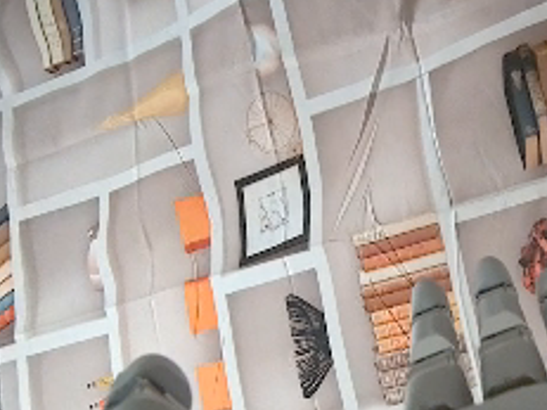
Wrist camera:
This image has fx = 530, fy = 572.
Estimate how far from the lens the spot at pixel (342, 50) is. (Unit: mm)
about 650mm

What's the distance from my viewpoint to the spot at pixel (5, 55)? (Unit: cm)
about 92.1cm

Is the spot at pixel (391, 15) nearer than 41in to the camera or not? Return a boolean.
true

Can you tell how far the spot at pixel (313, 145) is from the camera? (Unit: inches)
about 25.9in

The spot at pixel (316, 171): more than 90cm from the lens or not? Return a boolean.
false

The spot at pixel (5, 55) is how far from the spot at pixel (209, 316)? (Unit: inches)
about 19.2in

